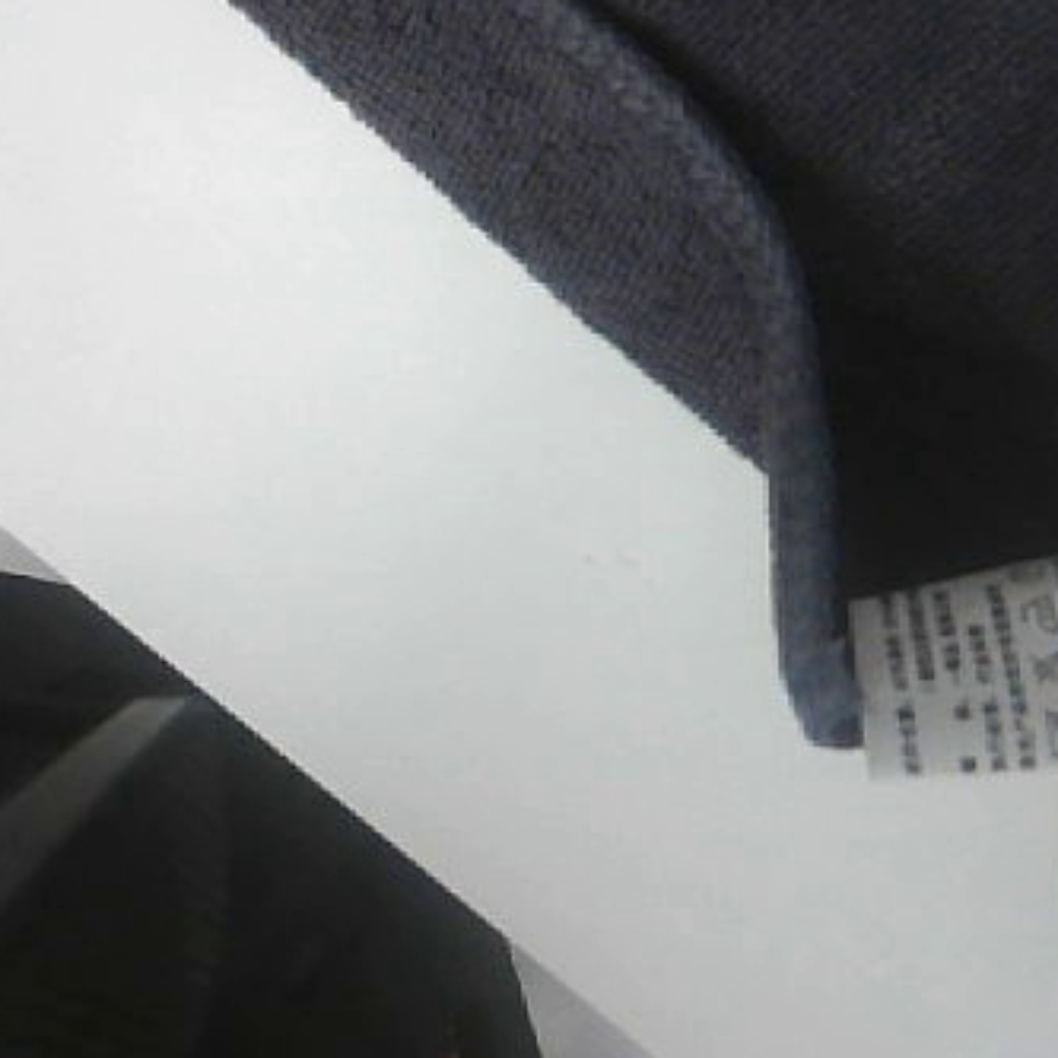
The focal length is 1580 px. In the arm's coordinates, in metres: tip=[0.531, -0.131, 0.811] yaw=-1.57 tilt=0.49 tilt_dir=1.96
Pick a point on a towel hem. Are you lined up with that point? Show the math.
Towel hem: at (605, 141)
Going straight down, the gripper lands at: (872, 456)
Error right in the picture ≈ -0.034 m
Error up in the picture ≈ 0.025 m
Picture right, in the arm's axes = (cos(yaw), sin(yaw)) = (cos(-1.57), sin(-1.57)) = (0.001, -1.000)
Picture up, in the arm's axes = (-sin(yaw), cos(yaw)) = (1.000, 0.001)
Move = error right × picture right + error up × picture up = -0.034 × (0.001, -1.000) + 0.025 × (1.000, 0.001) = (0.025, 0.034) m
New position = tip + move = (0.531, -0.131) + (0.025, 0.034) = (0.556, -0.097) m
Length of the move = √(0.025² + 0.034²) = 0.042 m
Lined up (within 0.02 m)? 0.042 ≥ 0.02, so no
